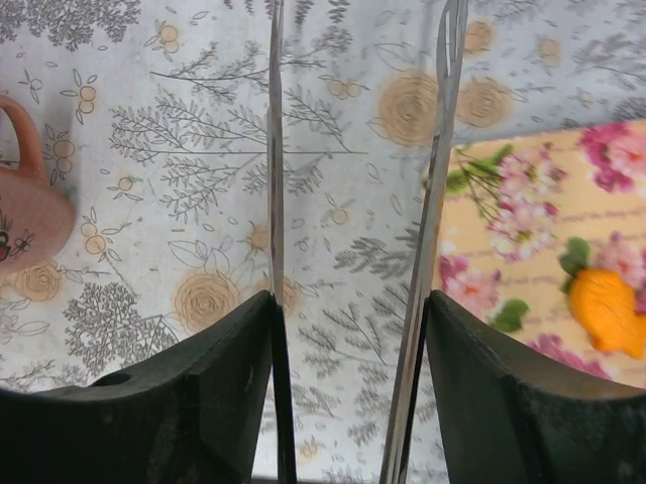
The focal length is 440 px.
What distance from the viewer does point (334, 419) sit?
0.887 feet

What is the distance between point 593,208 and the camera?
0.249 meters

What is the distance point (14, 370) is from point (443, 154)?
29.8 centimetres

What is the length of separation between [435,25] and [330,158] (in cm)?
10.1

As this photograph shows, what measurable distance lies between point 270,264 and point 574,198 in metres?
0.187

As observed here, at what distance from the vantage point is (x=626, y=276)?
0.248 m

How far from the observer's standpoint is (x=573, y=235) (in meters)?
0.250

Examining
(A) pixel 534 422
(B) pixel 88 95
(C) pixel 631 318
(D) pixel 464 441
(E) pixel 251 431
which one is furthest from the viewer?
(B) pixel 88 95

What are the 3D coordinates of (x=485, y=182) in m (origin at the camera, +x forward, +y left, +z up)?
(0.254, -0.097, 0.036)

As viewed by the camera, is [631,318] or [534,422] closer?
[534,422]

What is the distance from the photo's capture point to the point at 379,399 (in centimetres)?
26.8

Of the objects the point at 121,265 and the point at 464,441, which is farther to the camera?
the point at 121,265

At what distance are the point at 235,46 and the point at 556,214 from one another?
8.51 inches

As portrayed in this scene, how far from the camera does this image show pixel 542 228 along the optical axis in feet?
0.825

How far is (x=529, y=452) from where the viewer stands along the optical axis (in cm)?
5.9

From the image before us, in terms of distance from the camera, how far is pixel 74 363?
0.921 ft

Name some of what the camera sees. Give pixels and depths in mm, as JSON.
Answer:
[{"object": "floral cloth", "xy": [526, 232], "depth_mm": 253}]

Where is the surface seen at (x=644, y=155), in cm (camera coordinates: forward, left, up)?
(24.6, -19.2, 5.2)
